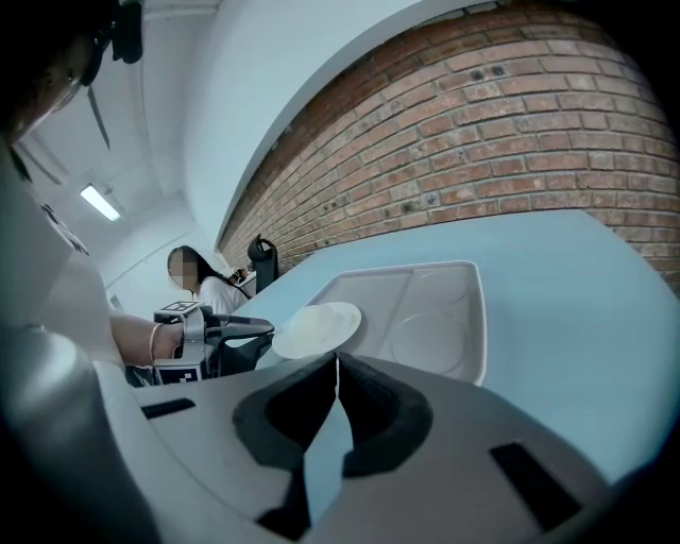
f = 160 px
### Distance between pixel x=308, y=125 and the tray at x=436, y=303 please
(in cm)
About 87.2 cm.

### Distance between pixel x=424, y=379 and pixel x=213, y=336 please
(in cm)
About 25.6 cm.

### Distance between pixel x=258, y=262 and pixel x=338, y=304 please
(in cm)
About 93.9 cm.

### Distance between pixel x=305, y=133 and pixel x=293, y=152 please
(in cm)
About 13.3 cm.

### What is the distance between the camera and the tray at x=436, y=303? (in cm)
About 20.5 cm.

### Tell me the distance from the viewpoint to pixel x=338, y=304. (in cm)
About 31.2 cm.

